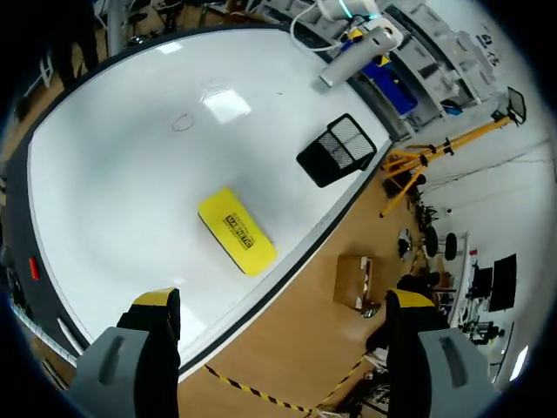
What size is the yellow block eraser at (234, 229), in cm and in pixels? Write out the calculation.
True size ≈ 10.9 cm
Endpoints: (210, 197), (265, 269)
Apparent size = √((265 − 210)² + (269 − 197)²) = 91 px
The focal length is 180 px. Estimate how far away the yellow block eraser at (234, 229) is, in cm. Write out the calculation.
Depth = focal length × true size ÷ apparent size = 180 × 10.9 ÷ 91 = 21.6 cm
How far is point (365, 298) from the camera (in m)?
1.170
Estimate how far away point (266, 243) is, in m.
0.224
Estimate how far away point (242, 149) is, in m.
0.266
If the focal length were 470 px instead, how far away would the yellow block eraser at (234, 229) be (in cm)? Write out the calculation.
Depth = focal length × true size ÷ apparent size = 470 × 10.9 ÷ 91 = 56.3 cm
